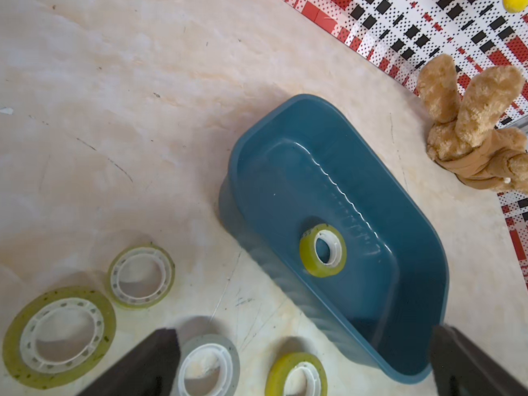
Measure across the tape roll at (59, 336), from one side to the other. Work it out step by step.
Actual size ~ 4.7 cm
Edges: (38, 296), (79, 377)
Size in the image = sqrt((79 - 38)**2 + (377 - 296)**2) = 91 px
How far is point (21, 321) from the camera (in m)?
0.145
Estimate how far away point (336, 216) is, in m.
0.325
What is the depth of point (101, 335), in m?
0.161
